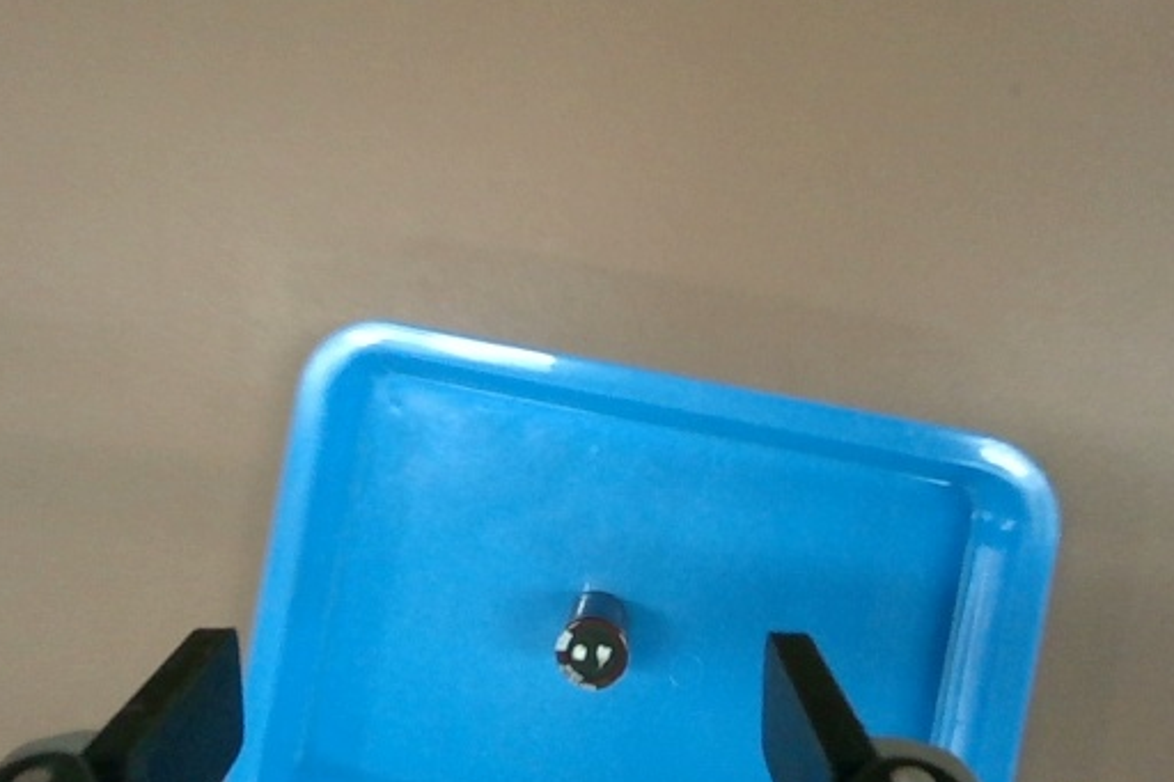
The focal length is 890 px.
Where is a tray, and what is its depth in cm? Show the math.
Location: (416, 519)
Endpoints: (260, 592), (1022, 731)
Apparent size = √((1022 − 260)² + (731 − 592)²) = 775 px
Real size ≈ 33.8 cm
Distance from the camera = focal length × real size / apparent size = 890 × 33.8 / 775 = 38.8 cm
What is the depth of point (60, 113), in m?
0.449
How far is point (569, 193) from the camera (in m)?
0.423
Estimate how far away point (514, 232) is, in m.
0.425
